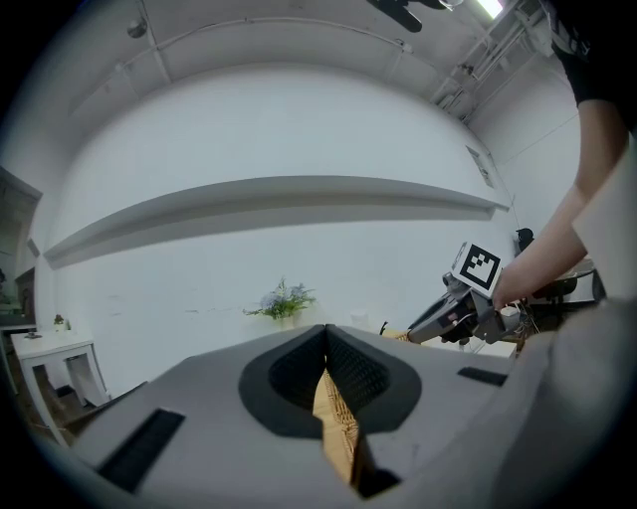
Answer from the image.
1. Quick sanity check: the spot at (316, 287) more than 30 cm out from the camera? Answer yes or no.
Yes
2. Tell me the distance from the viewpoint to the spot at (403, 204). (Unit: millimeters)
875 mm
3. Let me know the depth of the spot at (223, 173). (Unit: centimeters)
51.4 cm
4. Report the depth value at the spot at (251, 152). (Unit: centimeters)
55.5 cm
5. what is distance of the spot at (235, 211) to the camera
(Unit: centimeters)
66.0 cm
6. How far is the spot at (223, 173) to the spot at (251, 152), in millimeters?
155 mm
